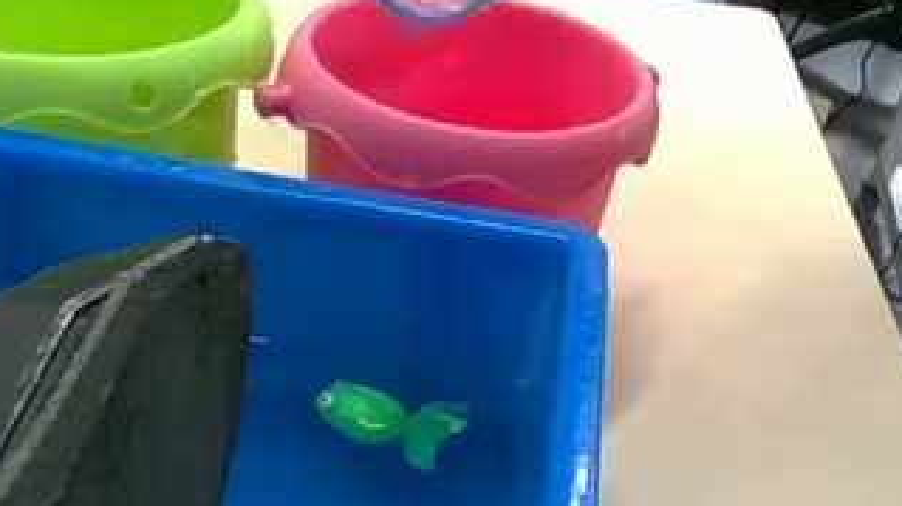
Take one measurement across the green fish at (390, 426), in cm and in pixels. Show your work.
Real size ~ 3.4 cm
Endpoints: (320, 413), (448, 438)
Size in pixels = sqrt((448 - 320)**2 + (438 - 413)**2) = 130 px
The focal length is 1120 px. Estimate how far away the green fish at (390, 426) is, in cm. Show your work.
Distance from the camera = focal length * real size / size in pixels = 1120 * 3.4 / 130 = 29.3 cm
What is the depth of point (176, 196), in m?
0.28
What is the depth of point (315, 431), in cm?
30.2
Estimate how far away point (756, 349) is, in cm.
39.2
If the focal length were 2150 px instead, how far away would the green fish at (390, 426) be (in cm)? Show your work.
Distance from the camera = focal length * real size / size in pixels = 2150 * 3.4 / 130 = 56.2 cm
